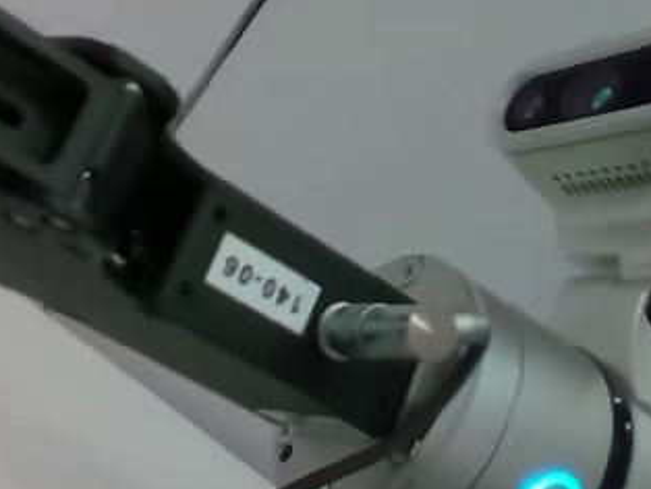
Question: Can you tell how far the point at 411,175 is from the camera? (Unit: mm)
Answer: 601 millimetres

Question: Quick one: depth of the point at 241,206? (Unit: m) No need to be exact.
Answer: 0.22 metres

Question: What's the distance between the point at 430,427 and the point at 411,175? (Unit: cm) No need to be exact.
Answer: 37 centimetres

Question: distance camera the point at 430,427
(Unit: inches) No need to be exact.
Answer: 9 inches

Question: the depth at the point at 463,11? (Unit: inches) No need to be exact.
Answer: 23 inches

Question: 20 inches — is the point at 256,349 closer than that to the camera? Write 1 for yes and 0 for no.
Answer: 1

